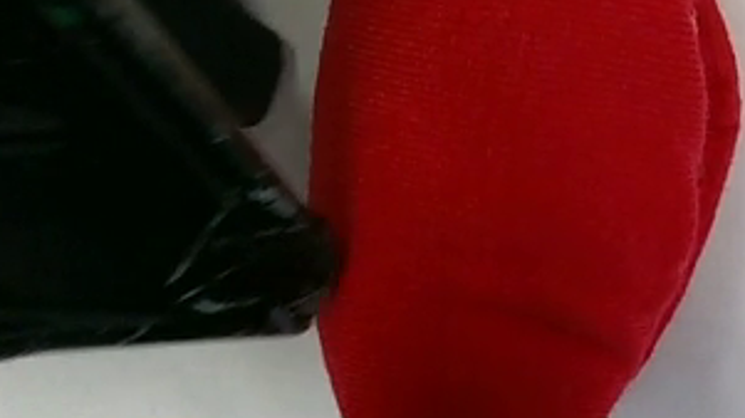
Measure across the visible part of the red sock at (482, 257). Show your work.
True span ≈ 3.9 cm
Edge pixels: (342, 243), (686, 278)
Span in pixels = √((686 − 342)² + (278 − 243)²) = 346 px
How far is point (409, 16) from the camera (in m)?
0.095
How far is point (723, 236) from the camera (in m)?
0.143
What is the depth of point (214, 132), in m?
0.086
